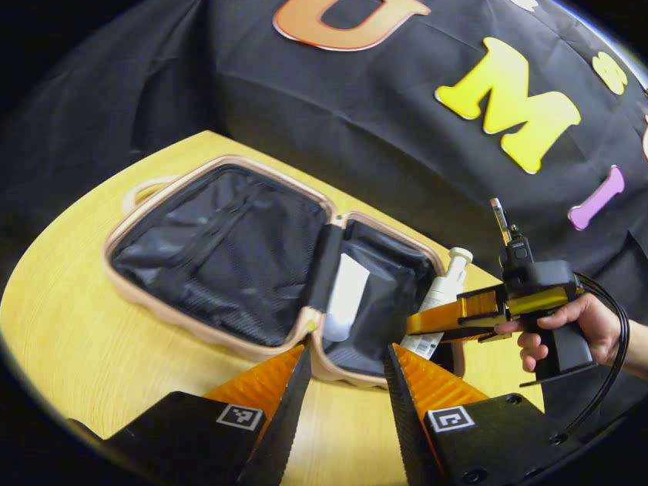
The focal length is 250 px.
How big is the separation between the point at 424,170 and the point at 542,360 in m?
0.495

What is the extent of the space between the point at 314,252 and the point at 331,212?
0.324 ft

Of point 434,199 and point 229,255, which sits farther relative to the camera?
point 434,199

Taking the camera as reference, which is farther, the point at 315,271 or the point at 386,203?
the point at 386,203

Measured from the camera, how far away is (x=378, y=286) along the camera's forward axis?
1.292 feet

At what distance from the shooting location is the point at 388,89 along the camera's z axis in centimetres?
40.6

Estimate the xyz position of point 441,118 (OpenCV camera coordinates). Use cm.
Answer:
(24.4, -30.9, 42.0)

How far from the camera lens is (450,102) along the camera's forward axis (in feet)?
1.276

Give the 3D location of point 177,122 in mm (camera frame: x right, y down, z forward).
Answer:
(-416, -368, 504)

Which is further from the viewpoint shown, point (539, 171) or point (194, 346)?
point (539, 171)

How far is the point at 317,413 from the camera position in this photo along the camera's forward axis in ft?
0.687

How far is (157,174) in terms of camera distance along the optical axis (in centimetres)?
33.1

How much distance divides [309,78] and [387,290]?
1.697 feet

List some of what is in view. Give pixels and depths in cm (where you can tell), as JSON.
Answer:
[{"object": "white tube", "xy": [346, 297], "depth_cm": 33.6}, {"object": "small suitcase", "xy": [142, 289]}, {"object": "wooden table", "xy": [72, 351]}]

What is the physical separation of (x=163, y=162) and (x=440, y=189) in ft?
1.986

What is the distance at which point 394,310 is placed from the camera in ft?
1.202

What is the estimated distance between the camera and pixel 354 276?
381mm

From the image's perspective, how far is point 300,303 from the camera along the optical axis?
0.832 feet
